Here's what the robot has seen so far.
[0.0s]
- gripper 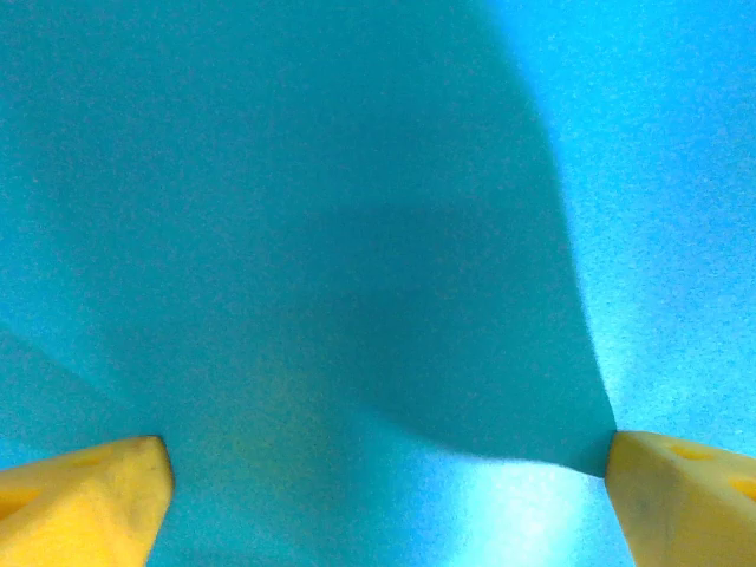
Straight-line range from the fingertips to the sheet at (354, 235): 0.05 m.
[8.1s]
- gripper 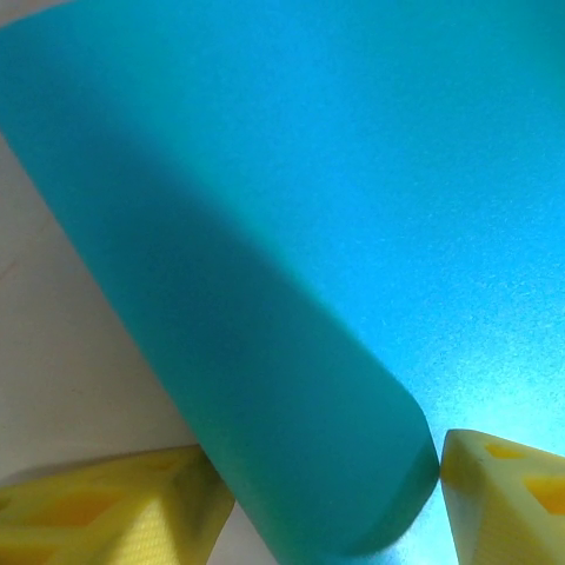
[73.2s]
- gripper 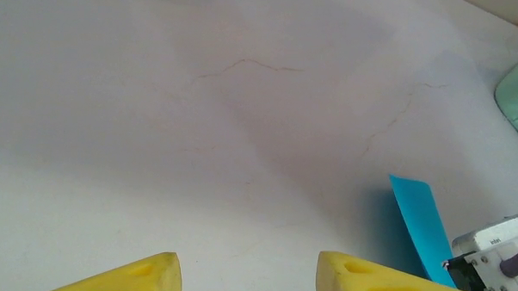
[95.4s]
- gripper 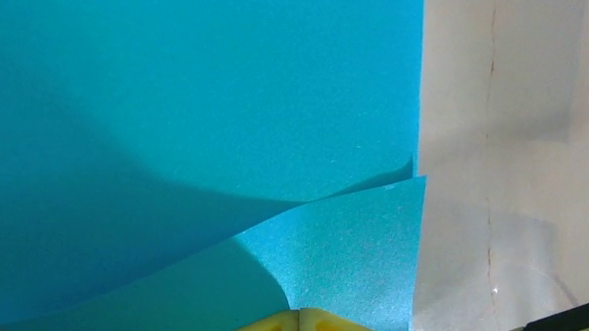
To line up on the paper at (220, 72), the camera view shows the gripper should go up.
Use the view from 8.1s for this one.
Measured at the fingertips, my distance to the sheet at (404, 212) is 0.05 m.
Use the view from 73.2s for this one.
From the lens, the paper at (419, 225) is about 0.31 m away.
